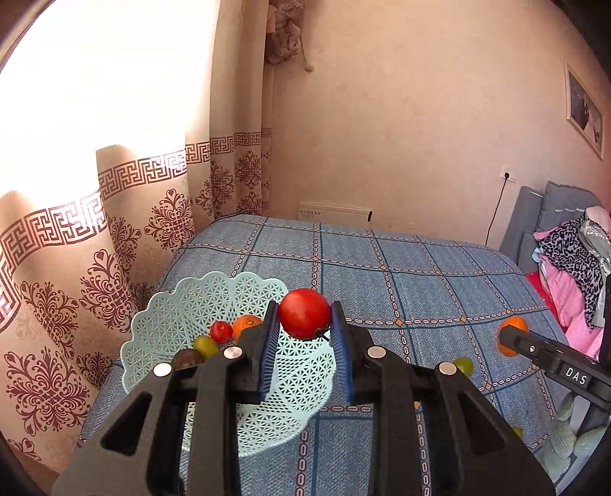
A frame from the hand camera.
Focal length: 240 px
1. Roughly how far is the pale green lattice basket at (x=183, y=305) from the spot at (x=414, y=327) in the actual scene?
32.1 centimeters
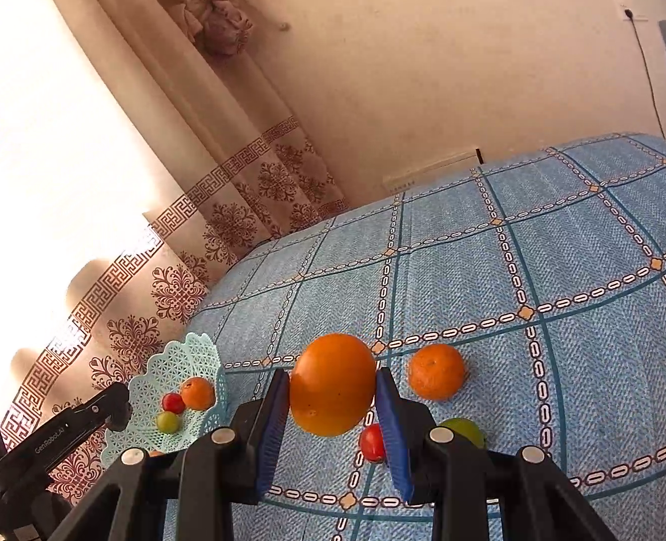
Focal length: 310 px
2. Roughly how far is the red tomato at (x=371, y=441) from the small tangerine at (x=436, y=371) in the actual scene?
6.2 centimeters
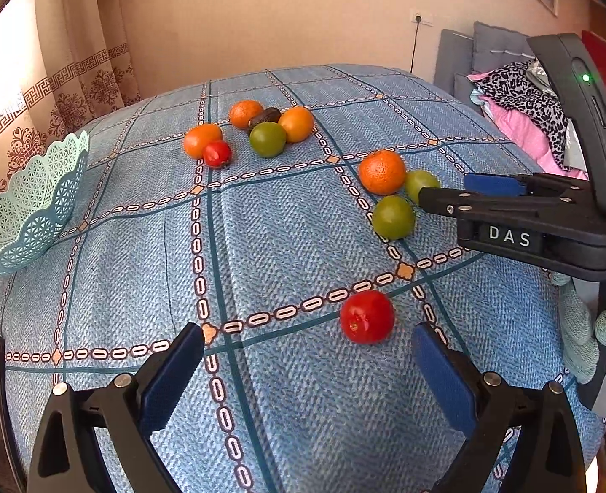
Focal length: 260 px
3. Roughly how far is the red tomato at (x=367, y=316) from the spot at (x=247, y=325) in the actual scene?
6.6 centimeters
